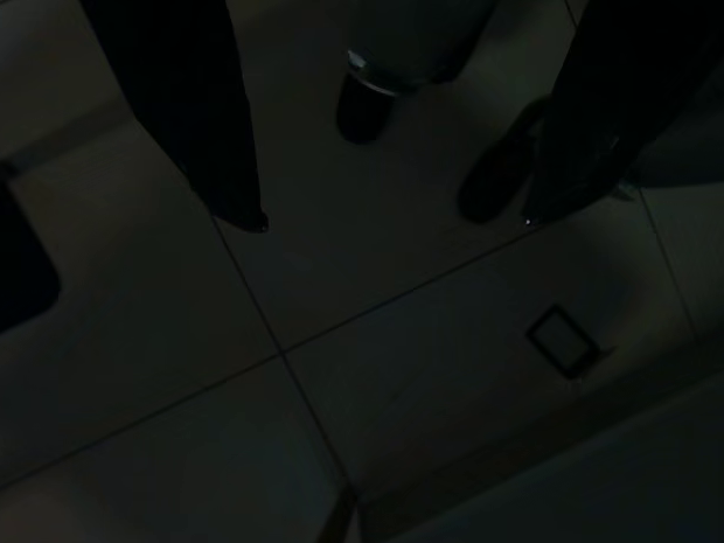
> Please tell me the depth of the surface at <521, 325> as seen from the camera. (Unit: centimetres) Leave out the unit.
67.4
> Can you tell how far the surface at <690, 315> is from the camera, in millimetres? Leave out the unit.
675
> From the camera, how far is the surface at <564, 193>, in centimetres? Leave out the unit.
9.4
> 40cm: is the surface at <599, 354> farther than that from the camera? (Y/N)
Y
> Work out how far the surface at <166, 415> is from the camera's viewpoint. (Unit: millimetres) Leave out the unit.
675
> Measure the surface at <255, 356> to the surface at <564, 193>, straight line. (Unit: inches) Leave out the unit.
24.7
